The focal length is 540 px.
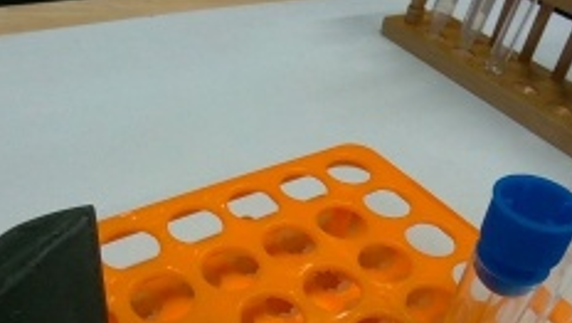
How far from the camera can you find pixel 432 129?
0.34 meters

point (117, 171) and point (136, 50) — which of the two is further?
point (136, 50)

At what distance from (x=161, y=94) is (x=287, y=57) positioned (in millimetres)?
106

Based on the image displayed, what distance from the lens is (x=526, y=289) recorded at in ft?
0.32

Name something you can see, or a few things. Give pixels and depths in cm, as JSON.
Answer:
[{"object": "orange rack", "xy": [163, 245], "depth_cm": 16.9}]

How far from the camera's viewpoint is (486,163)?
1.040ft

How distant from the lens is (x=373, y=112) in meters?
0.35

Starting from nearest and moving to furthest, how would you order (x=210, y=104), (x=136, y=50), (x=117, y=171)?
(x=117, y=171) < (x=210, y=104) < (x=136, y=50)

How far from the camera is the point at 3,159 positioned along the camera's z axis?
0.890 feet

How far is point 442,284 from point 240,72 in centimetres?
24.3

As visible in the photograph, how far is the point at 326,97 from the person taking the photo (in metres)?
0.36

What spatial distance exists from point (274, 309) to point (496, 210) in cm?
8.5

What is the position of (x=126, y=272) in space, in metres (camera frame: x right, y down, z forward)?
(-0.046, 0.033, 0.157)

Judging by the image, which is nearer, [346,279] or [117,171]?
[346,279]

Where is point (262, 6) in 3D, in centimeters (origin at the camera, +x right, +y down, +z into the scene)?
(-1.9, -13.3, 47.5)

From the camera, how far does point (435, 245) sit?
254mm

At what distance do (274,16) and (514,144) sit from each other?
226 millimetres

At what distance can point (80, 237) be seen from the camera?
0.08 meters
